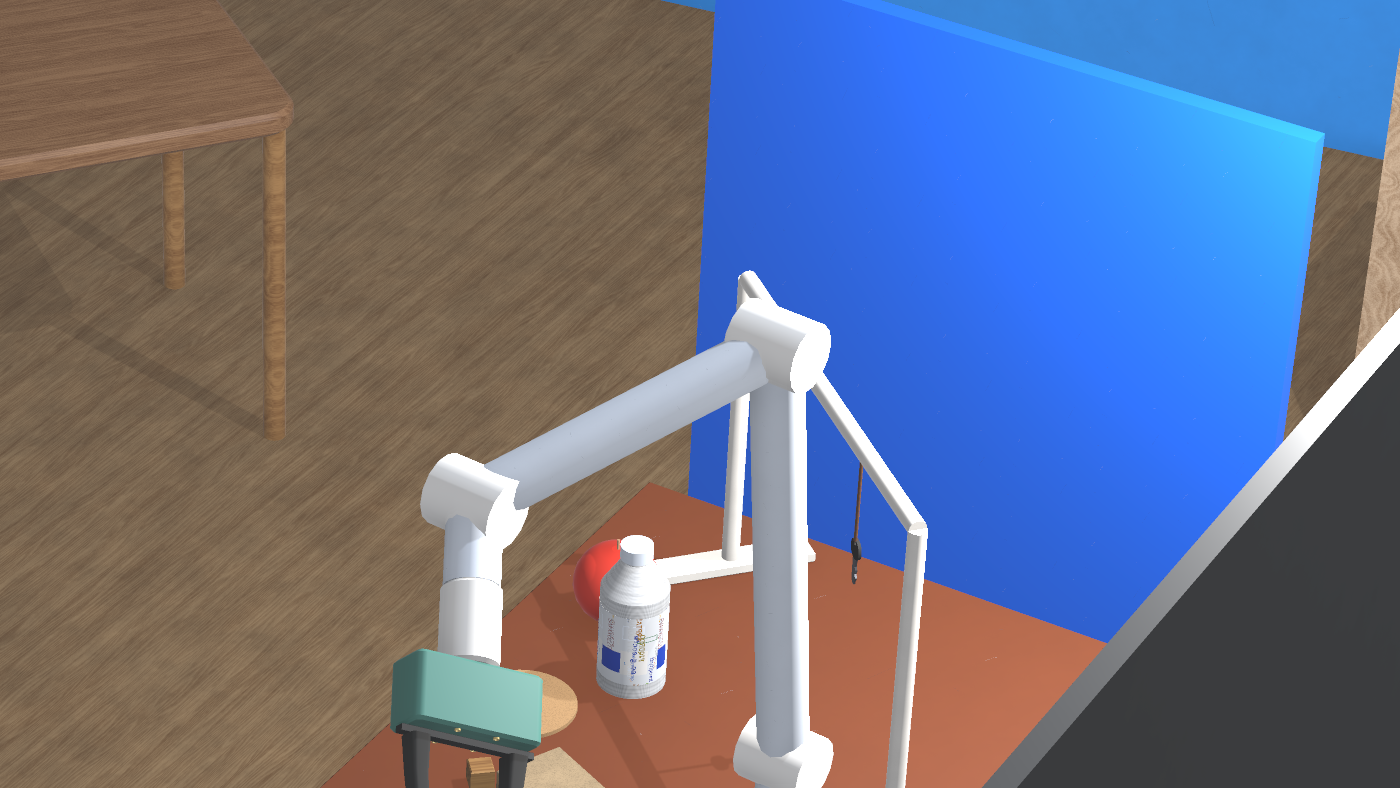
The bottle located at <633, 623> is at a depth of 418cm.
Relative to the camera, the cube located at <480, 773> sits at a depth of 408cm.
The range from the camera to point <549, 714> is 419cm.
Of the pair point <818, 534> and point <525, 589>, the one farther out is point <525, 589>.
